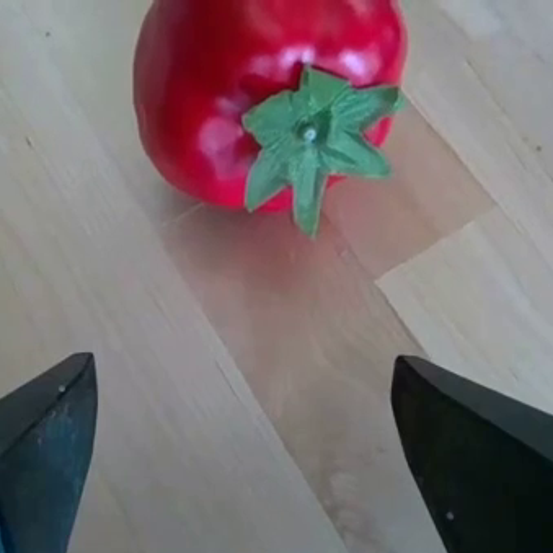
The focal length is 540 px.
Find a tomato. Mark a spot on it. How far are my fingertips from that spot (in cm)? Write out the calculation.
Where the fingertips would meet: pixel (254, 386), depth ≈ 10.9 cm
Tomato: pixel (269, 74), depth ≈ 12.0 cm
Ahead = object depth − fingertip depth = 12.0 − 10.9 = 1.1 cm
Right of the fingertips ≈ 0.5 cm
Down from the fingertips ≈ -6.8 cm
Straight-line distance = √(ahead² + right² + down²) = √(1.1² + 0.5² + (-6.8)²) = 6.9 cm
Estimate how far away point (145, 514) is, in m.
0.140
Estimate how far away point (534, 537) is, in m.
0.071
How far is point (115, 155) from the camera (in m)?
0.175
